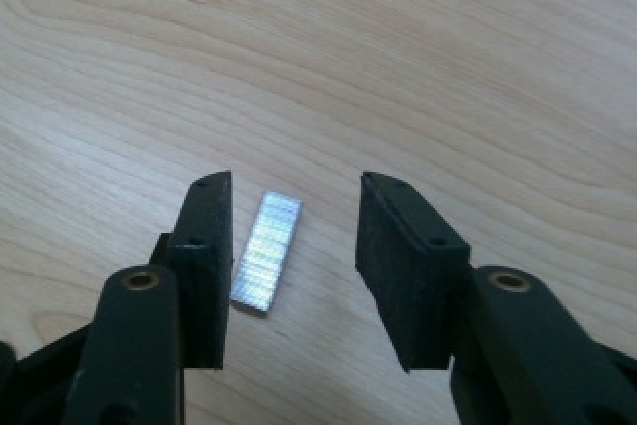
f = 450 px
Query: the staple strip near column 266, row 250 how wide
(in meters) Leave out the unit.
Result: 0.012
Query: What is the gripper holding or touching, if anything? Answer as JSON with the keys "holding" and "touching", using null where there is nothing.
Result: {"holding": null, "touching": null}
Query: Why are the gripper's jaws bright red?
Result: The gripper's jaws aren't bright red; they are black.
Query: Depth of the staple strip near column 266, row 250 from the viewer (meters)? Leave out the unit.
Result: 0.132
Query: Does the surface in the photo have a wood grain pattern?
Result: Yes, the surface has a visible wood grain pattern.
Query: If you measured the staple strip near column 266, row 250 with a tape, what would you get along its longest side (meters)? Leave out the unit.
Result: 0.035
